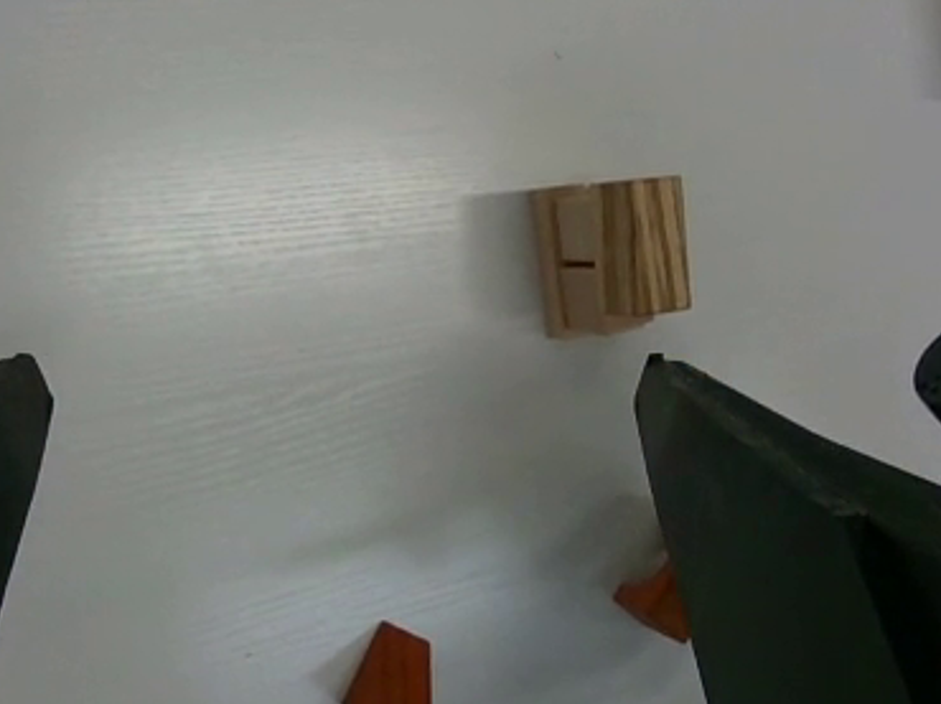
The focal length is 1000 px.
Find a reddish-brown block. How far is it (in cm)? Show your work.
Pixel: (390, 695)
Opposite edges: (347, 695), (431, 695)
Apparent size = 431 − 347 = 84 px
Real size ≈ 3.8 cm
Depth = focal length × real size / apparent size = 1000 × 3.8 / 84 = 45.2 cm
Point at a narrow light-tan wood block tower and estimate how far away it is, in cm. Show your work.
Pixel: (611, 240)
Opposite edges: (606, 184), (620, 329)
Apparent size = √((620 − 606)² + (329 − 184)²) = 146 px
Real size ≈ 6.8 cm
Depth = focal length × real size / apparent size = 1000 × 6.8 / 146 = 46.6 cm
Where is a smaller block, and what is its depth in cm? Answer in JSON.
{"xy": [652, 601], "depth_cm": 50.5}
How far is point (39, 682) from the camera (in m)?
0.39
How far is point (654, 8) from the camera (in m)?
0.53
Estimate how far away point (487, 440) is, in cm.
48.2
